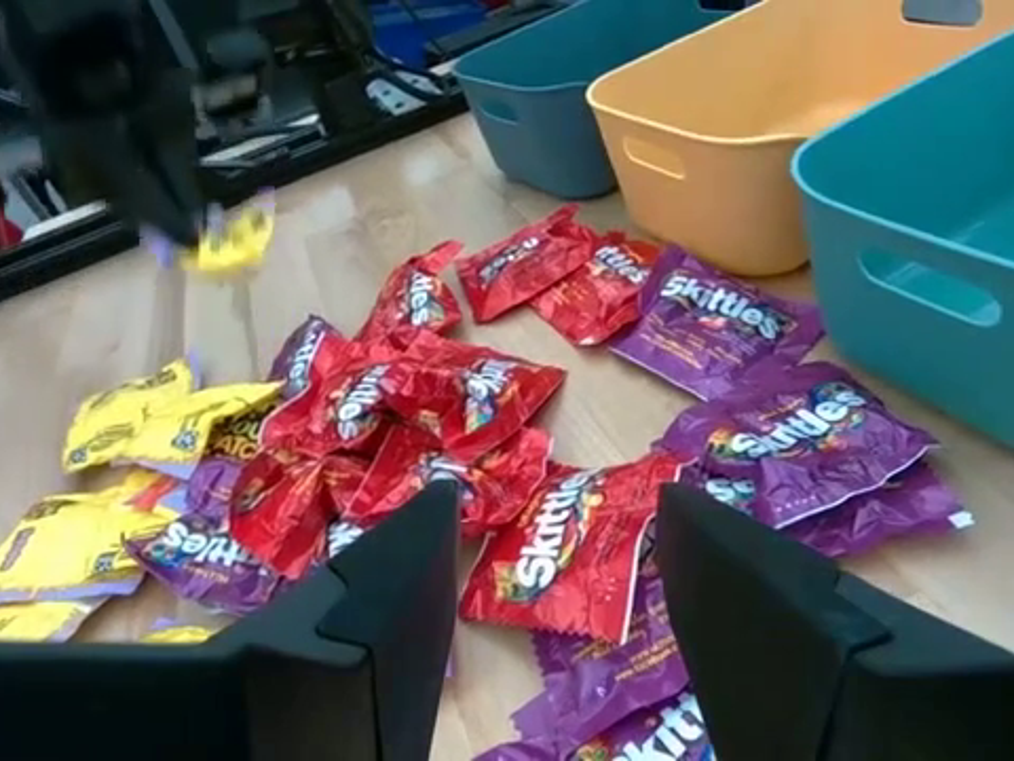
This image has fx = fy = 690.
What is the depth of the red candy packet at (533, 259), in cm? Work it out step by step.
Actual span ≈ 7.5 cm
Edges: (467, 294), (589, 231)
Span in pixels = √((589 - 467)² + (294 - 231)²) = 137 px
Depth = focal length · actual span / span in pixels = 690 · 7.5 / 137 = 37.8 cm
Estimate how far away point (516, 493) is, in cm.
24.7
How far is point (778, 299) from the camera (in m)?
0.312
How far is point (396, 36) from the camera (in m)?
2.526
